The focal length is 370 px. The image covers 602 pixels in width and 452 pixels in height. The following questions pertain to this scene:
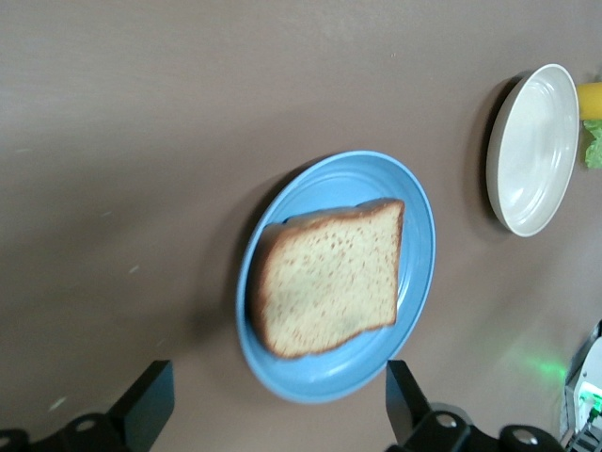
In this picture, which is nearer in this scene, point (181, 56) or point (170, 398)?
point (170, 398)

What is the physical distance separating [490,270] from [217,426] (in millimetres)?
380

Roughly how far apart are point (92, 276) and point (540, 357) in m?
0.728

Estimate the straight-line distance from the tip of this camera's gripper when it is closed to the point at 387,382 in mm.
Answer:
47

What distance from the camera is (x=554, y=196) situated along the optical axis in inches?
19.81

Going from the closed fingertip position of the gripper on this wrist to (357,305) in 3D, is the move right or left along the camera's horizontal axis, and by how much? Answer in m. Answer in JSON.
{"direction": "right", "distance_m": 0.054}

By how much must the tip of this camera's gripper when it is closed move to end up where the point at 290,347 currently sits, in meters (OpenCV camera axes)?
(0.000, 0.022, 0.097)

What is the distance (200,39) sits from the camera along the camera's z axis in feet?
0.697

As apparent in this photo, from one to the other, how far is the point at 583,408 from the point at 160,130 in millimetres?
1001

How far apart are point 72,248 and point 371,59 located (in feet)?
0.818

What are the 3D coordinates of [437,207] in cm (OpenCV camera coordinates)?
(14.0, -2.3, 37.9)

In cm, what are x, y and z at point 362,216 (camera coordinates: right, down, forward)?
(4.6, -1.1, 28.3)

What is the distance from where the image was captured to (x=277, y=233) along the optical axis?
0.248 meters

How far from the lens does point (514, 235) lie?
496 mm

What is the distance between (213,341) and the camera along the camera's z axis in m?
0.255

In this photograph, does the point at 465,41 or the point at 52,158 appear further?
the point at 465,41

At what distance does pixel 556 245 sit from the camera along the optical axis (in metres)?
0.589

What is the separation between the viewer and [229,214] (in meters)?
0.244

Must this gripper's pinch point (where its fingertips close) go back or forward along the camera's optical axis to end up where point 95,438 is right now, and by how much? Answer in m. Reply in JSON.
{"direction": "back", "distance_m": 0.067}

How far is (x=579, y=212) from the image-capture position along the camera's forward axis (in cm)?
61.9

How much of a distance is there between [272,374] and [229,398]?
0.129 ft

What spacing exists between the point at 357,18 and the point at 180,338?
266 mm

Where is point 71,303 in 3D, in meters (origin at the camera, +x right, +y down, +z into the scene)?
(-0.128, 0.041, 0.199)

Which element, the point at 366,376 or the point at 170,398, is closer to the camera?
the point at 170,398

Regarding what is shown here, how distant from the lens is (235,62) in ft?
0.746

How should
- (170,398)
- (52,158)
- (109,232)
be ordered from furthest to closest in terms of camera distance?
(109,232) > (52,158) > (170,398)

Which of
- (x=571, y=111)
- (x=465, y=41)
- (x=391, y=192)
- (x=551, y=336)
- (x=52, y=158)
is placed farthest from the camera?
(x=551, y=336)
